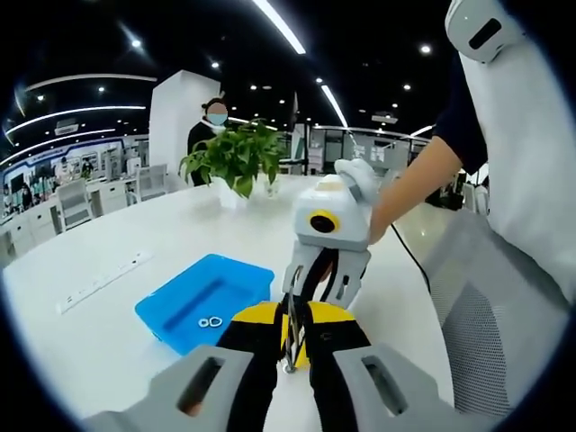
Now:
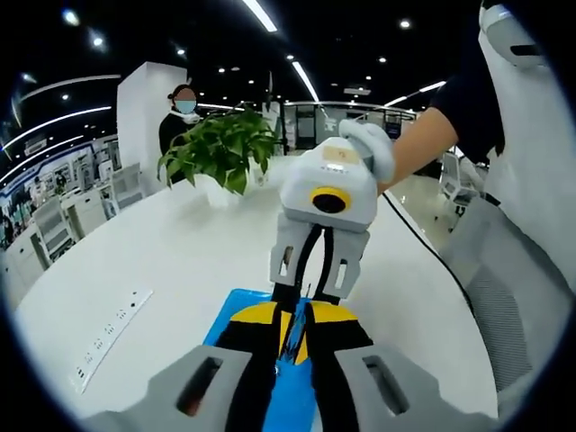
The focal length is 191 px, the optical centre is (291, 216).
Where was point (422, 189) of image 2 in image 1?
[441, 221]
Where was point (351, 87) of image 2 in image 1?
[378, 115]
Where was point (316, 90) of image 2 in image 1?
[344, 115]
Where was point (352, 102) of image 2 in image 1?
[380, 130]
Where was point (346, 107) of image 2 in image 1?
[373, 135]
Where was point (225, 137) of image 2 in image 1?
[237, 146]
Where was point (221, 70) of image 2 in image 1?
[253, 87]
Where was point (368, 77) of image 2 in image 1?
[394, 105]
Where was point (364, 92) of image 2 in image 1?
[391, 120]
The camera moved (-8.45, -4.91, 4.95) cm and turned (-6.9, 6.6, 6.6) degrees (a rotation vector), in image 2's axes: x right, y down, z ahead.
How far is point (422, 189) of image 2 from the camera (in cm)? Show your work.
Same point in image 1: (441, 221)
Lens distortion: too large to triangulate
Depth by eye ~ 356.5 cm
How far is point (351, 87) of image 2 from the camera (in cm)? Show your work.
Same point in image 1: (378, 115)
Lens distortion: too large to triangulate
Depth by eye ~ 444.1 cm
